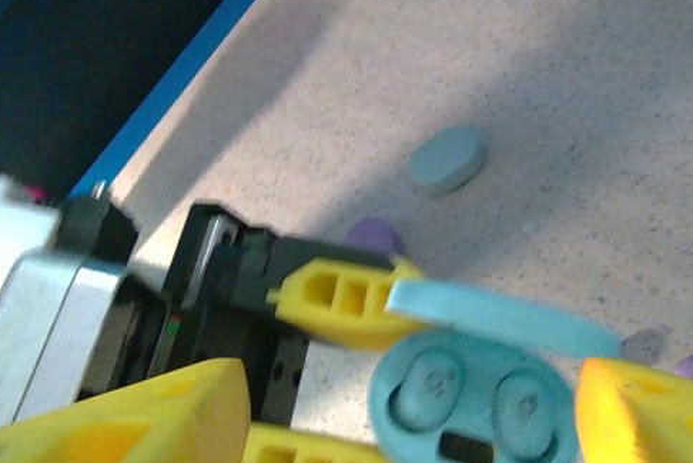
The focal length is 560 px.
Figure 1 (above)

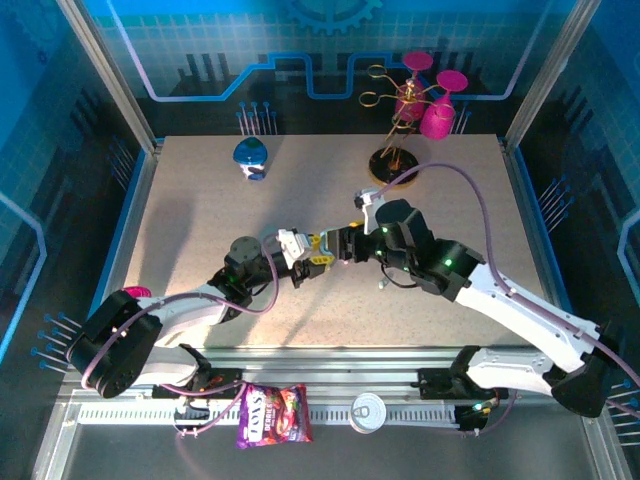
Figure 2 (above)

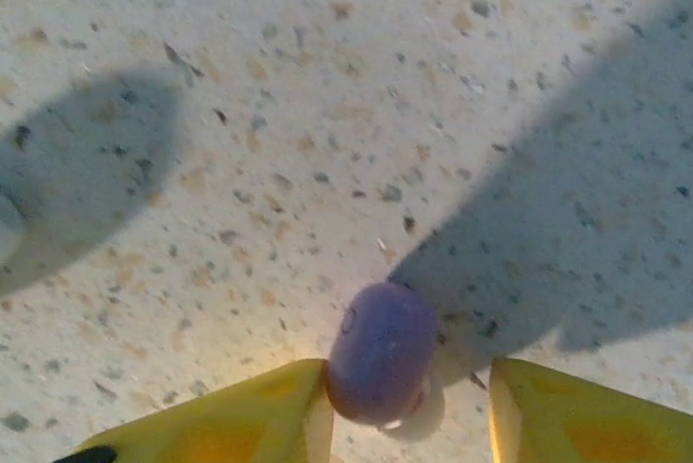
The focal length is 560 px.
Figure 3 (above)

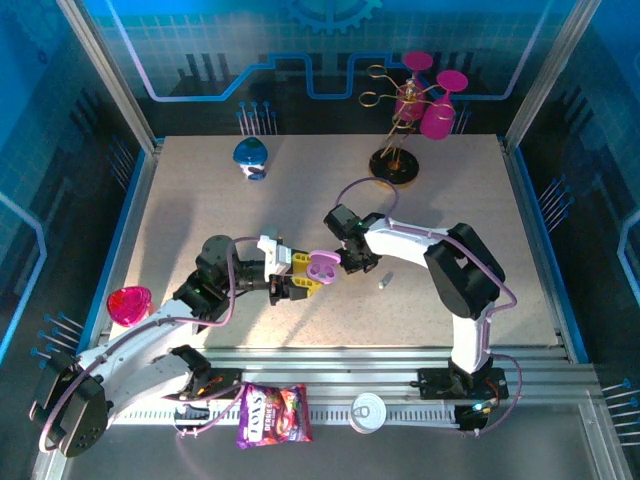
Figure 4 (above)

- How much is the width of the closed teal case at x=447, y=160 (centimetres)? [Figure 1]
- 6.1 cm.
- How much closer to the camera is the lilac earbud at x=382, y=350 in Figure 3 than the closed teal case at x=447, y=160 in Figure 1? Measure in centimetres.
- 34.0 cm.
